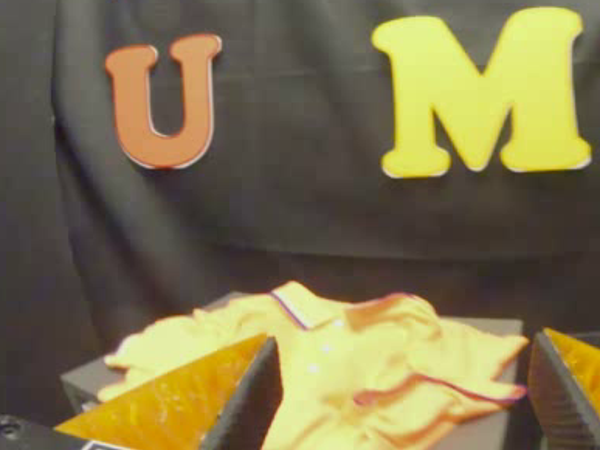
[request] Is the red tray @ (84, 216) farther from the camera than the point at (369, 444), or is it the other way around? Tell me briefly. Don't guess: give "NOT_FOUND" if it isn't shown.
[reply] NOT_FOUND
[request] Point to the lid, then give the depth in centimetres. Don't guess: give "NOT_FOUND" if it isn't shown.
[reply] NOT_FOUND
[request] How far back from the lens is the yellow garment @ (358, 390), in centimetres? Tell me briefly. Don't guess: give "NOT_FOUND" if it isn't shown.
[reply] Measured from the camera, the yellow garment @ (358, 390) is 35.6 centimeters away.
